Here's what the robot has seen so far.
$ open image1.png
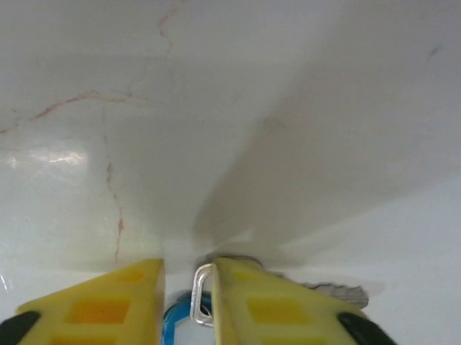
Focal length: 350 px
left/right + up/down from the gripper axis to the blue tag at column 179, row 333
Shift it 0.3 cm left and 2.9 cm down.
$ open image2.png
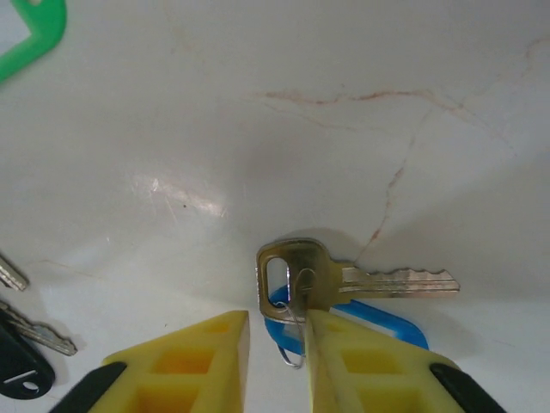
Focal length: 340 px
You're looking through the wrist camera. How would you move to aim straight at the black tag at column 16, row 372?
9.7 cm left and 3.9 cm down to line up with the black tag at column 16, row 372.
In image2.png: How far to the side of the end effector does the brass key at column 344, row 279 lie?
Probably 1.8 cm right.
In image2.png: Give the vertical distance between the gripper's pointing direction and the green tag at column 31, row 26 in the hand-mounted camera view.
A correction of 7.5 cm up.
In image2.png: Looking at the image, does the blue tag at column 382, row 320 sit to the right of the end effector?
yes
